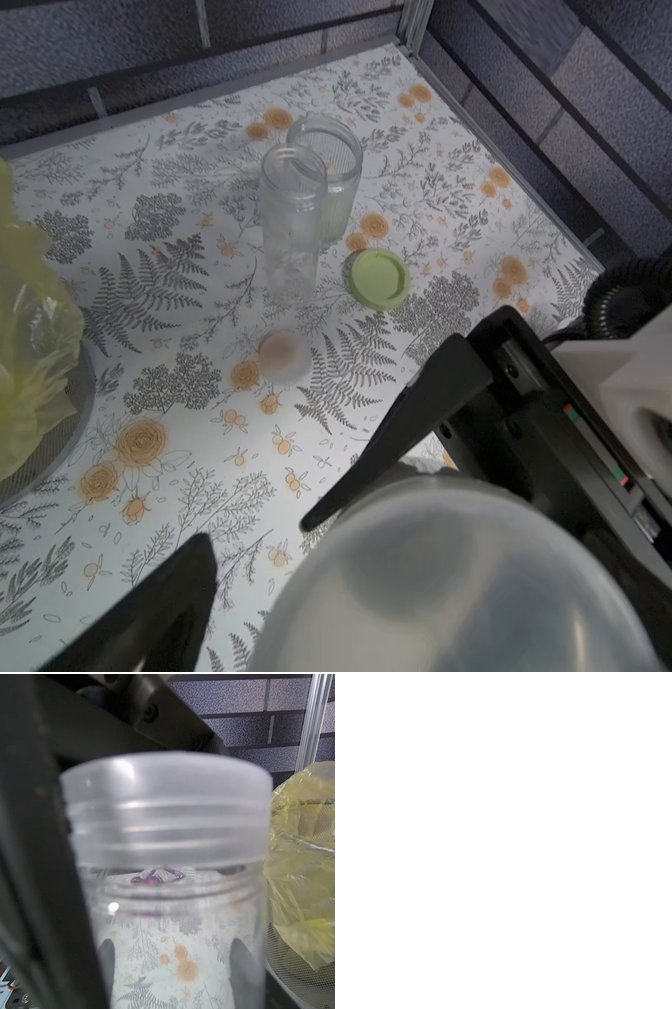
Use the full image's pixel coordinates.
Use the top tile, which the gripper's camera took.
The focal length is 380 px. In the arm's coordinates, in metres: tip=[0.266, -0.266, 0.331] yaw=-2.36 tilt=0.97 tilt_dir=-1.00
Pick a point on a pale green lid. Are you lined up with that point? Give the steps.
Pale green lid: pixel (376, 282)
Going straight down, the gripper lands at: (301, 540)
Offset right in the image: about 0.065 m
Offset up in the image: about 0.278 m
Image right, in the arm's axes = (cos(yaw), sin(yaw)) = (cos(-2.36), sin(-2.36)) = (-0.710, -0.704)
Image up, in the arm's axes = (-sin(yaw), cos(yaw)) = (0.704, -0.710)
Move = offset right * image right + offset up * image up = 0.065 * (-0.710, -0.704) + 0.278 * (0.704, -0.710) = (0.150, -0.243) m
Target = tip + move = (0.266, -0.266) + (0.150, -0.243) = (0.416, -0.509) m
Length of the move = sqrt(0.150^2 + (-0.243)^2) = 0.286 m
Lined up (within 0.02 m)? 0.286 >= 0.02, so no
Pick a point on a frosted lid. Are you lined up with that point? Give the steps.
Frosted lid: pixel (284, 355)
Going straight down, the gripper lands at: (301, 540)
Offset right in the image: about -0.037 m
Offset up in the image: about 0.174 m
Image right, in the arm's axes = (cos(yaw), sin(yaw)) = (cos(-2.36), sin(-2.36)) = (-0.710, -0.704)
Image up, in the arm's axes = (-sin(yaw), cos(yaw)) = (0.704, -0.710)
Move = offset right * image right + offset up * image up = -0.037 * (-0.710, -0.704) + 0.174 * (0.704, -0.710) = (0.149, -0.097) m
Target = tip + move = (0.266, -0.266) + (0.149, -0.097) = (0.415, -0.363) m
Length of the move = sqrt(0.149^2 + (-0.097)^2) = 0.178 m
Lined up (within 0.02 m)? 0.178 >= 0.02, so no
